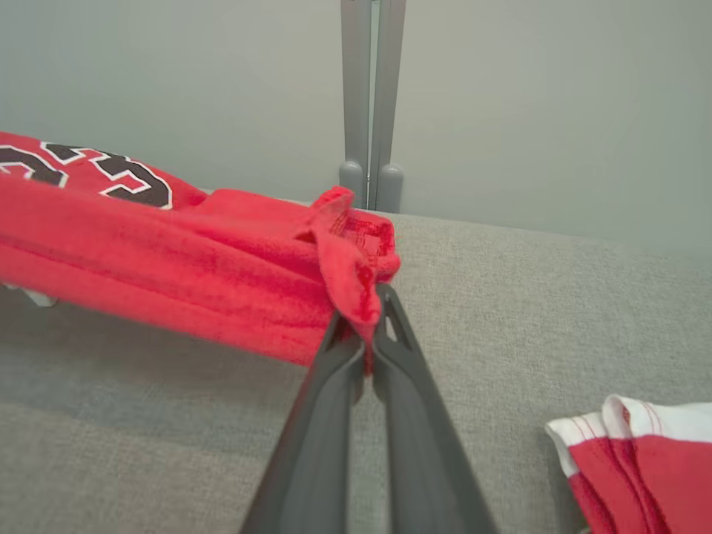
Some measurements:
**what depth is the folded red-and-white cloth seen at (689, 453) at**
6.2 inches.

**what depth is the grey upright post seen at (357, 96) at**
20.4 inches.

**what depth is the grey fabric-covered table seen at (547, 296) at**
10.6 inches.

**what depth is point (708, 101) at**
17.2 inches.

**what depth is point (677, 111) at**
17.9 inches.

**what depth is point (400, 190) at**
24.6 inches.

